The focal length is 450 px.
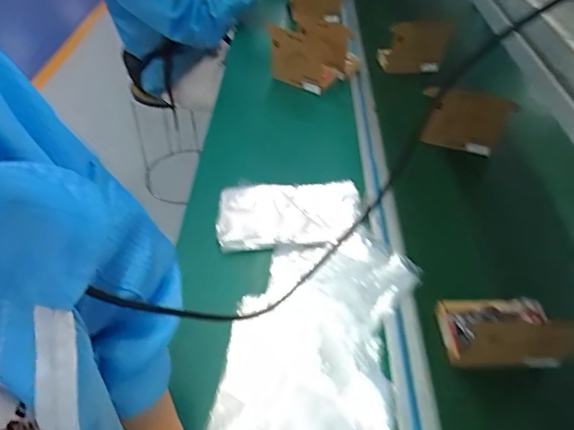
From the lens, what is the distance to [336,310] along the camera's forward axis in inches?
23.63

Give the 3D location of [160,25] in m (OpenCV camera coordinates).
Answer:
(-0.348, -0.520, 1.233)

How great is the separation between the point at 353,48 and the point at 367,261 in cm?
69.5

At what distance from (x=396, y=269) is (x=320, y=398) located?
0.731 feet

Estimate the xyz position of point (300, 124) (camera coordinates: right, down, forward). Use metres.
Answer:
(0.032, -0.211, 1.043)

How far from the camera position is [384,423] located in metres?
0.489

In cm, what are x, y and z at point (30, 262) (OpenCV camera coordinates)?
(-11.2, 2.1, 19.6)

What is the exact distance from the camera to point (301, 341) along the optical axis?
559mm

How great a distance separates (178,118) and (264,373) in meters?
1.277

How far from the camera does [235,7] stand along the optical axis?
1.152m

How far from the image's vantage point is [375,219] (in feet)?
2.263

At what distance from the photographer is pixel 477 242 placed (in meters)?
0.974

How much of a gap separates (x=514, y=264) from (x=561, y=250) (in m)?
0.106

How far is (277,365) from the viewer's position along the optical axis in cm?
53.4

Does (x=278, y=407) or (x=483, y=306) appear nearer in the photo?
(x=278, y=407)

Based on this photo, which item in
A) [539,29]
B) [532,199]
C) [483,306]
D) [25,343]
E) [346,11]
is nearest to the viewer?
[25,343]

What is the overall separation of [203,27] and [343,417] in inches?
40.64

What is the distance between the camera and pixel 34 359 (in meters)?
0.197

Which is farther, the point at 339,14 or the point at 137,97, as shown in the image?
the point at 137,97

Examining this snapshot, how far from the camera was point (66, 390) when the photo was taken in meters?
0.202

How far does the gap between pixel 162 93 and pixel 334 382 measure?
1237mm

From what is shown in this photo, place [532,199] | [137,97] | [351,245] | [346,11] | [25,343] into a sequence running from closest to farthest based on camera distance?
[25,343] < [351,245] < [532,199] < [346,11] < [137,97]

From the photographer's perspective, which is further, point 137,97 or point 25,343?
point 137,97
